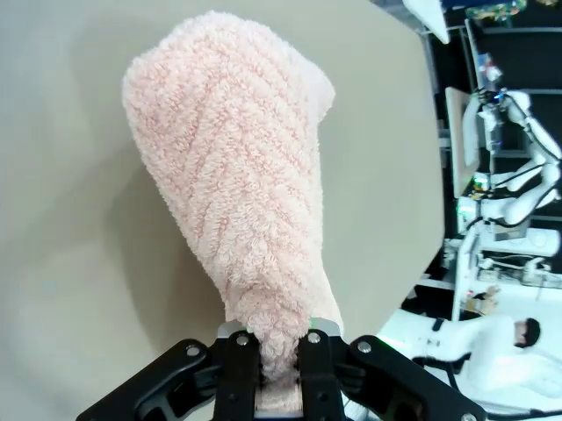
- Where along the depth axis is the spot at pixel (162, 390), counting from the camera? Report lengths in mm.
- 82 mm
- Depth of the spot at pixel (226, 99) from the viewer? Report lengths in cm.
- 9.3 cm
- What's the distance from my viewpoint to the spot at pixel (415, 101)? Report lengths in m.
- 0.650 m
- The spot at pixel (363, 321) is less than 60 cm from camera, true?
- Yes
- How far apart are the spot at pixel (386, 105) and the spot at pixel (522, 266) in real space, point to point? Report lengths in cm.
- 404.1 cm
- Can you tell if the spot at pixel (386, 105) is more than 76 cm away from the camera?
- No
